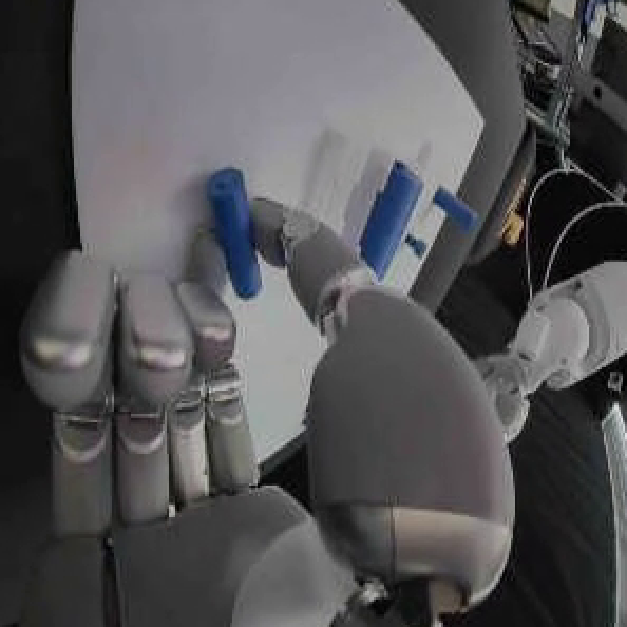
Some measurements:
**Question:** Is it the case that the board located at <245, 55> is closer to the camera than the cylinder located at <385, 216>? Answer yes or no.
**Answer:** Yes.

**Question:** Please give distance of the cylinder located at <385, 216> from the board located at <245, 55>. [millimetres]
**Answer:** 108 mm.

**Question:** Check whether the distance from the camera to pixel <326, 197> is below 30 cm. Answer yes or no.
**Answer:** Yes.

